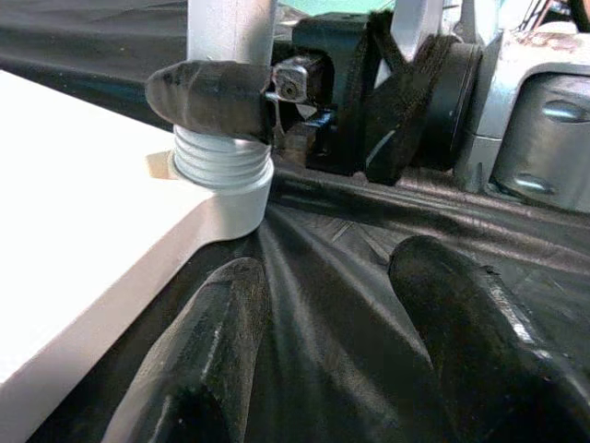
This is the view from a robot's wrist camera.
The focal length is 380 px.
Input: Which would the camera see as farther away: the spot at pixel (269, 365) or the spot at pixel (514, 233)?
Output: The spot at pixel (514, 233)
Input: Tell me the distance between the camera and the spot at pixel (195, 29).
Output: 143 mm
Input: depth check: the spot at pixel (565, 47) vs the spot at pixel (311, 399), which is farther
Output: The spot at pixel (311, 399)
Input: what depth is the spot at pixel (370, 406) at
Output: 137 mm
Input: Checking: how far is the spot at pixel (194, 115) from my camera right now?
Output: 142 mm
